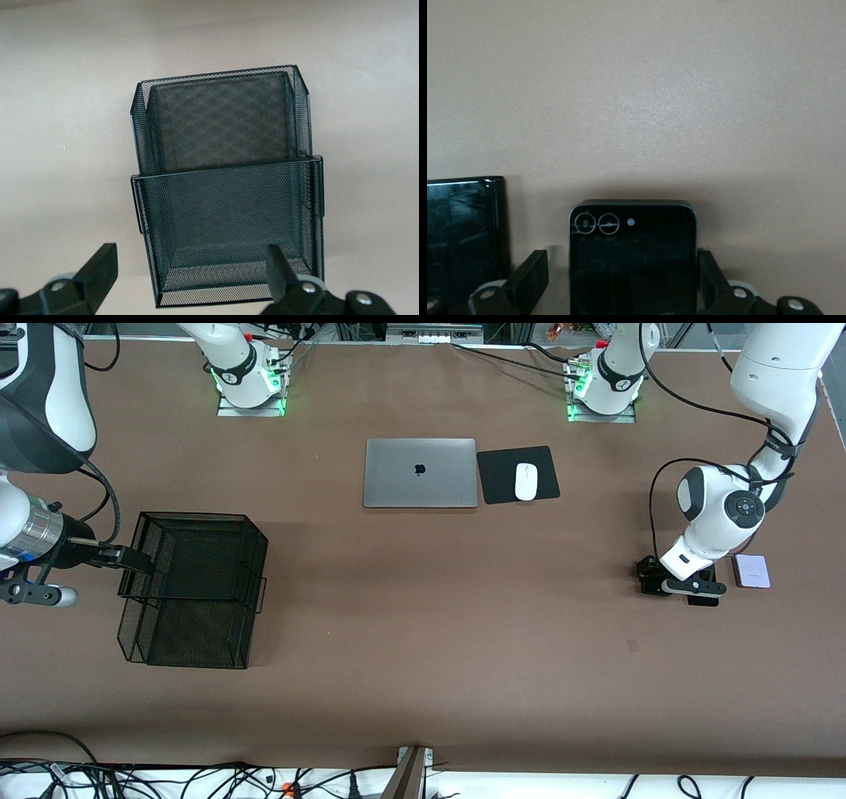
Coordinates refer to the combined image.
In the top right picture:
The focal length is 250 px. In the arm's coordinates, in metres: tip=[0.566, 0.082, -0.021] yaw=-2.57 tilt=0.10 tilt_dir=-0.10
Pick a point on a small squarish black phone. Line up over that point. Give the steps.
Small squarish black phone: at (633, 253)
Spot straight below the gripper: (622, 256)
Gap right in the image ≈ 0.011 m
Gap up in the image ≈ 0.015 m
Image right, in the arm's axes = (cos(yaw), sin(yaw)) = (cos(-2.57), sin(-2.57)) = (-0.841, -0.541)
Image up, in the arm's axes = (-sin(yaw), cos(yaw)) = (0.541, -0.841)
Move = gap right · image right + gap up · image up = 0.011 · (-0.841, -0.541) + 0.015 · (0.541, -0.841) = (-0.001, -0.019) m
New position = tip + move = (0.566, 0.082) + (-0.001, -0.019) = (0.565, 0.063) m
Length of the move = √((-0.001)² + (-0.019)²) = 0.019 m
Lined up already (within 0.02 m)? 0.019 < 0.02, so yes
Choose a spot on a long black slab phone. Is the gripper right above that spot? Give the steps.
Long black slab phone: at (463, 240)
Spot straight below the gripper: (622, 256)
Gap right in the image ≈ -0.093 m
Gap up in the image ≈ 0.017 m
Image right, in the arm's axes = (cos(yaw), sin(yaw)) = (cos(-2.57), sin(-2.57)) = (-0.841, -0.541)
Image up, in the arm's axes = (-sin(yaw), cos(yaw)) = (0.541, -0.841)
Move = gap right · image right + gap up · image up = -0.093 · (-0.841, -0.541) + 0.017 · (0.541, -0.841) = (0.087, 0.036) m
New position = tip + move = (0.566, 0.082) + (0.087, 0.036) = (0.653, 0.118) m
Length of the move = √(0.087² + 0.036²) = 0.094 m
Lined up (within 0.02 m)? 0.094 ≥ 0.02, so no
